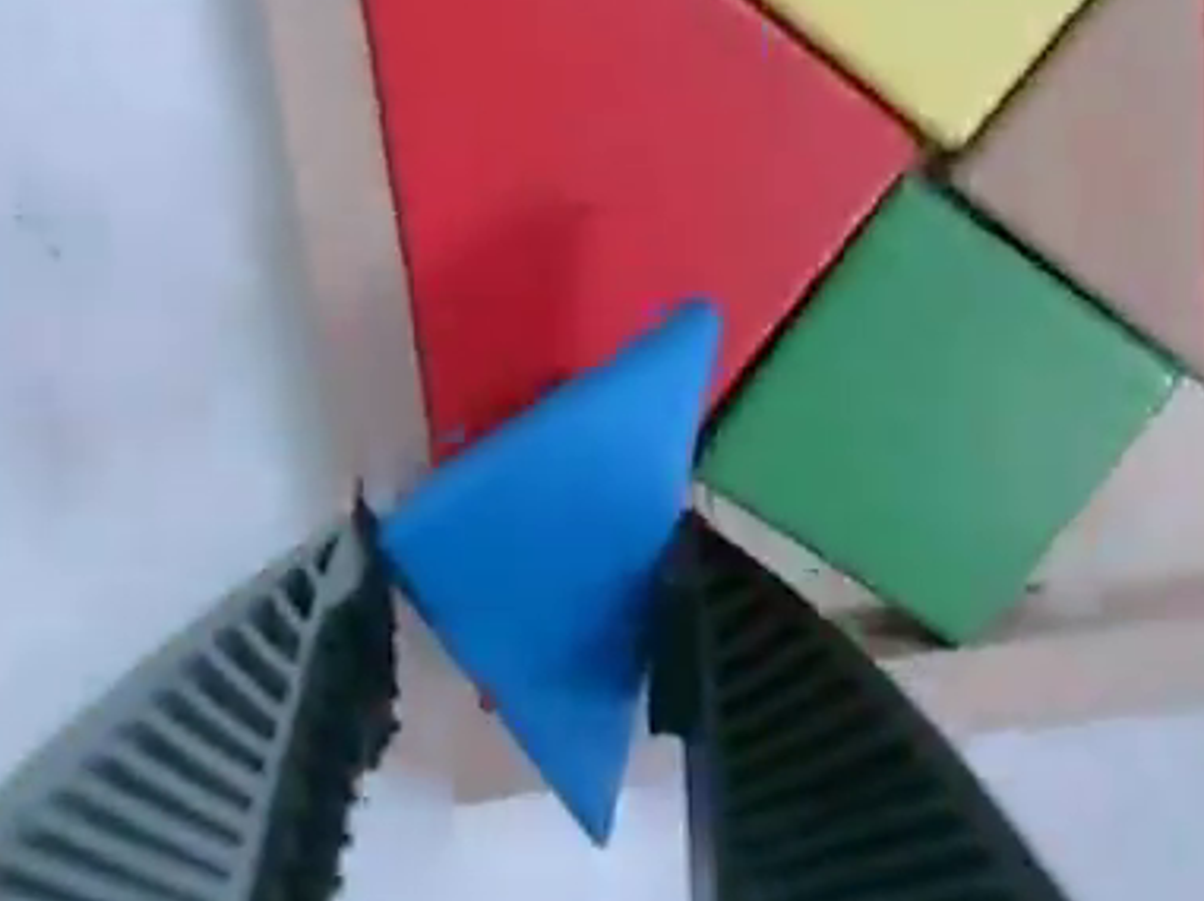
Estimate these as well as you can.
Would a leftward swipe starting at the small blue triangle near 551,539, as seen by the camera, head toward the green square near 930,409?
=> no
Which horizontal direction in the image must a gripper holding the green square near 930,409 go to deliver it to the red triangle near 564,112, right or left?
=> left
